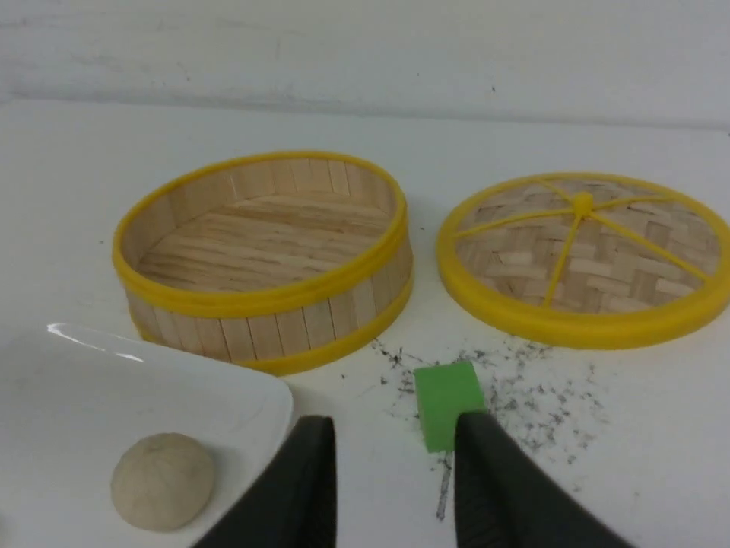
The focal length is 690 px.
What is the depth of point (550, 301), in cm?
46.6
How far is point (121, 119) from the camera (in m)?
0.92
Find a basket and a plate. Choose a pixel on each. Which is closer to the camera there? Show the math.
Basket: pixel (263, 257), depth ≈ 54.0 cm
Plate: pixel (13, 454), depth ≈ 42.4 cm
Depths: 42.4 < 54.0
Answer: plate
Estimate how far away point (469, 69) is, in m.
0.76
